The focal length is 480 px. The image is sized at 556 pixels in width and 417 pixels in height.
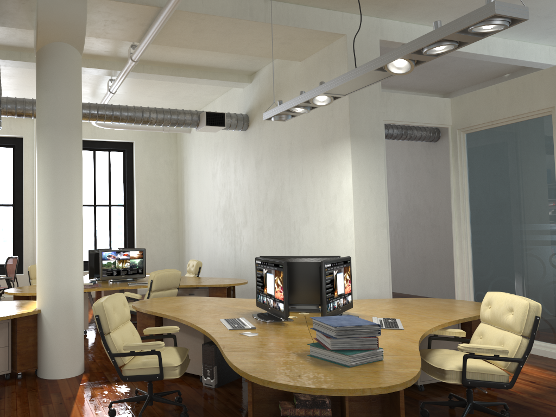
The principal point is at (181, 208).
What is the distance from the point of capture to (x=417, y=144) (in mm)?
11158

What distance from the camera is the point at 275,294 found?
436cm

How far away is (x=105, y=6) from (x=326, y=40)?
304 cm

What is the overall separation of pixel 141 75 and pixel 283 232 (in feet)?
11.8

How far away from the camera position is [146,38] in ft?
20.1

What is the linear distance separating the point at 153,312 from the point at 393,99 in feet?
14.4

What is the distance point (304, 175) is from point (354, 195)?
1.13m

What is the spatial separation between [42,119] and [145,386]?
10.1 ft

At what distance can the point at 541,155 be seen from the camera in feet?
19.1

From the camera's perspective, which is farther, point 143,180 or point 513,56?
point 143,180

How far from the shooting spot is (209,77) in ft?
28.3

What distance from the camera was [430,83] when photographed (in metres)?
9.64

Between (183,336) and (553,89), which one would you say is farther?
(553,89)

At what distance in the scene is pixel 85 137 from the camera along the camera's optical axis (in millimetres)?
12071

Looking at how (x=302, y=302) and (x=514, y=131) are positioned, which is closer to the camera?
(x=302, y=302)

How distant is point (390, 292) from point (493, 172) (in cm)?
210

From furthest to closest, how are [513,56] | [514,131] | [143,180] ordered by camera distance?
1. [143,180]
2. [513,56]
3. [514,131]

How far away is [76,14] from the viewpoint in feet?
17.3

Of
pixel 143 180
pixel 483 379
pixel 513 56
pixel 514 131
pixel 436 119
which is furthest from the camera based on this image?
pixel 143 180

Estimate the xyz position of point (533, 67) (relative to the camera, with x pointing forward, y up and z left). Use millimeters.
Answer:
(7833, 2301, -5721)

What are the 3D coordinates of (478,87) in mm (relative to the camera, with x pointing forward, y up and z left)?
(9706, 2446, -5972)

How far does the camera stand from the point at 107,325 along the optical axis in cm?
393

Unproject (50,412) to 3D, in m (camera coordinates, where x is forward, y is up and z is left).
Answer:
(4.21, -1.79, 1.15)
